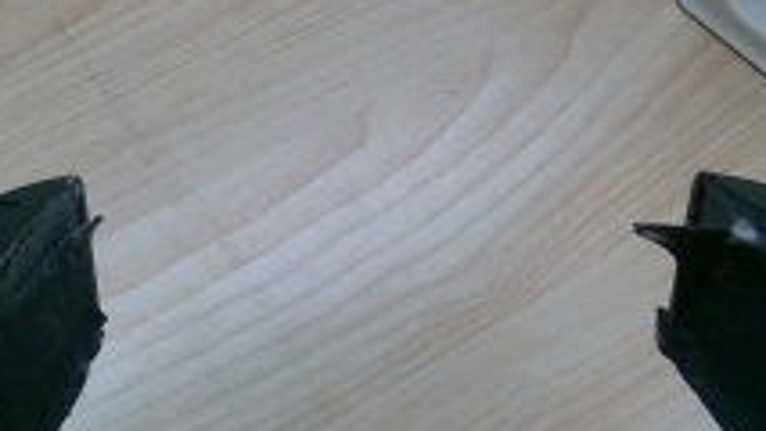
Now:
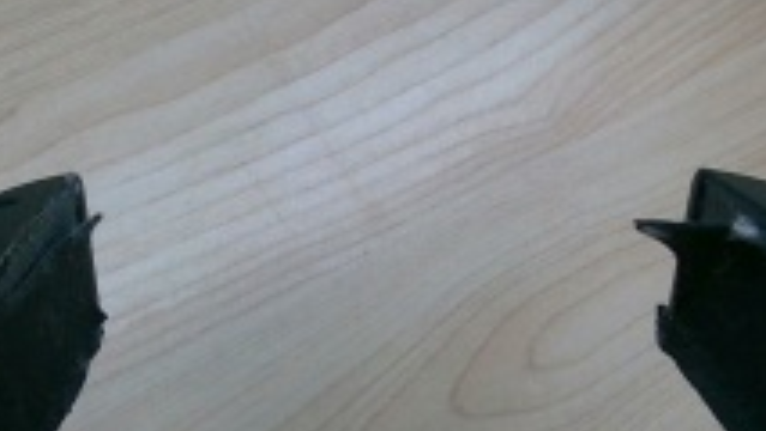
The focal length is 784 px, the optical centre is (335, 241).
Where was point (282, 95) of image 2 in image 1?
[234, 278]
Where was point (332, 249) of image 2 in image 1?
out of view
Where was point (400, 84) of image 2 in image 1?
[347, 261]
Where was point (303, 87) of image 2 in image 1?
[254, 270]
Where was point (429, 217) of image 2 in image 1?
[378, 399]
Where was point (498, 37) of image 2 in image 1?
[440, 208]
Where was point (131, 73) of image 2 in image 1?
hidden
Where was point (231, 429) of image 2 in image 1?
out of view
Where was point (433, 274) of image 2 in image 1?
out of view
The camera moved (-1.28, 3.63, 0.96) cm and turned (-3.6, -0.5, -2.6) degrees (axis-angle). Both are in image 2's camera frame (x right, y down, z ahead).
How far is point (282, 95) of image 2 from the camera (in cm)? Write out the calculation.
Same point in image 1: (234, 278)
Lens distortion: small
Without the rotation = (234, 278) rotated by (3.6, 0.5, 2.6) degrees = (241, 224)
Parallax in y = 224 − 95 = 129 px
Pixels from centre = 224 − 241 = -17 px
Depth = (focal length × move down − pixels from centre × move ahead) ÷ parallax = (784 × 3.63 − (-17) × 0.96) ÷ 129 = (2845.92 − (-16.32)) ÷ 129 = 2862.24 ÷ 129 = 22.2 cm
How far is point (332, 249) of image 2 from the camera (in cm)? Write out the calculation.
Same point in image 1: out of view, so can't triangulate
Estimated depth ≈ 19.9 cm
